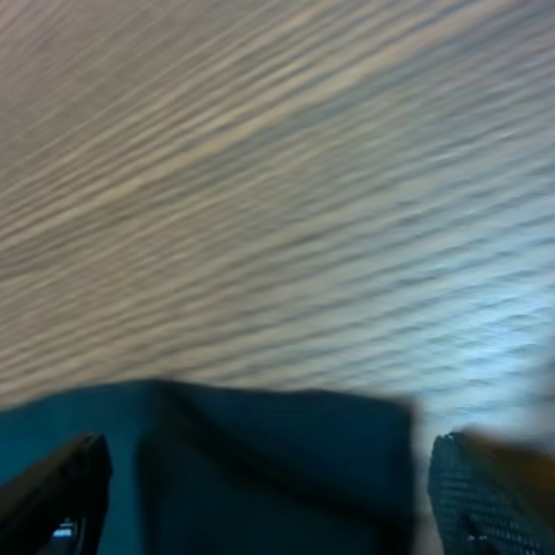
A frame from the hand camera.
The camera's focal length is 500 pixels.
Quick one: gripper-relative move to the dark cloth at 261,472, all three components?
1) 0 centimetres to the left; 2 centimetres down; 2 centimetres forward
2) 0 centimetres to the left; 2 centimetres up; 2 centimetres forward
1
